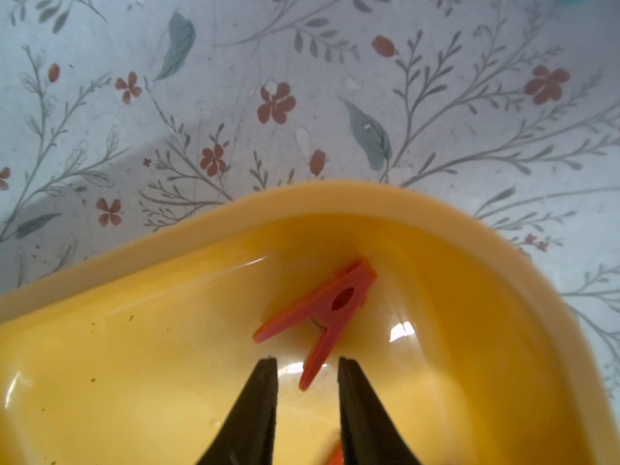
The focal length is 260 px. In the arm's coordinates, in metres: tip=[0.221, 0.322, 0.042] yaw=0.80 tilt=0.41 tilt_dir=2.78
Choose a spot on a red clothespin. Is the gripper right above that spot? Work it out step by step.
Red clothespin: at (331, 304)
Spot straight below the gripper: (315, 347)
Offset right in the image ≈ 0.007 m
Offset up in the image ≈ 0.019 m
Image right, in the arm's axes = (cos(yaw), sin(yaw)) = (cos(0.80), sin(0.80)) = (0.697, 0.717)
Image up, in the arm's axes = (-sin(yaw), cos(yaw)) = (-0.717, 0.697)
Move = offset right * image right + offset up * image up = 0.007 * (0.697, 0.717) + 0.019 * (-0.717, 0.697) = (-0.009, 0.018) m
Goal = tip + move = (0.221, 0.322) + (-0.009, 0.018) = (0.212, 0.340) m
Distance to move = sqrt((-0.009)^2 + 0.018^2) = 0.02012 m
Lined up (within 0.02 m)? 0.02012 >= 0.02, so no
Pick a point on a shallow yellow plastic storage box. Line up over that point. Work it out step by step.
Shallow yellow plastic storage box: at (99, 367)
Spot straight below the gripper: (315, 347)
Offset right in the image ≈ -0.110 m
Offset up in the image ≈ -0.020 m
Image right, in the arm's axes = (cos(yaw), sin(yaw)) = (cos(0.80), sin(0.80)) = (0.697, 0.717)
Image up, in the arm's axes = (-sin(yaw), cos(yaw)) = (-0.717, 0.697)
Move = offset right * image right + offset up * image up = -0.110 * (0.697, 0.717) + (-0.020) * (-0.717, 0.697) = (-0.062, -0.093) m
Goal = tip + move = (0.221, 0.322) + (-0.062, -0.093) = (0.159, 0.229) m
Distance to move = sqrt((-0.062)^2 + (-0.093)^2) = 0.112 m
Lined up already (within 0.02 m)? 0.112 >= 0.02, so no
